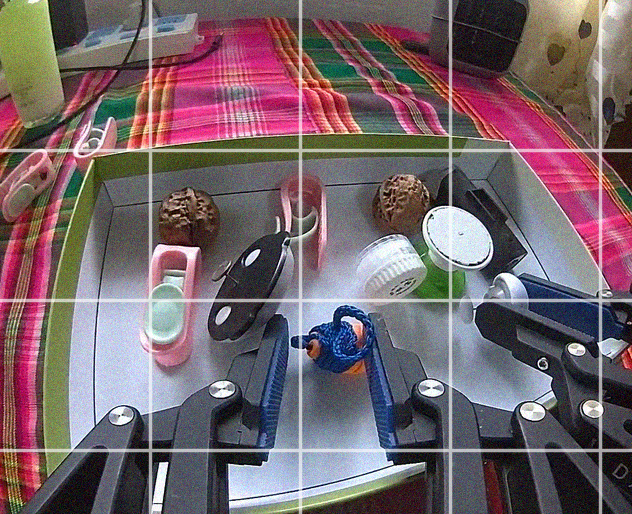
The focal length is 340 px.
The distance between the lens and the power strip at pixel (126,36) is 24.7 centimeters.
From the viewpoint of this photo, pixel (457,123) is 24.7 centimeters away.
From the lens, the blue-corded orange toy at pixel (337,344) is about 11.1 centimeters away.
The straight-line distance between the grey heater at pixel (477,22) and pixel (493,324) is 34.2 centimeters.
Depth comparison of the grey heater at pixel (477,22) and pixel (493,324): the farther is the grey heater at pixel (477,22).
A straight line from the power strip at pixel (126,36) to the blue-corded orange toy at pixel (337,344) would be 34.7 centimeters long.
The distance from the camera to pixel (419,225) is 15.6 centimeters.
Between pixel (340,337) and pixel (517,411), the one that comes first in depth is pixel (517,411).
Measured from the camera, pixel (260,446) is 6.7 centimeters away.
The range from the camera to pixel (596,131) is 40.8 centimeters.
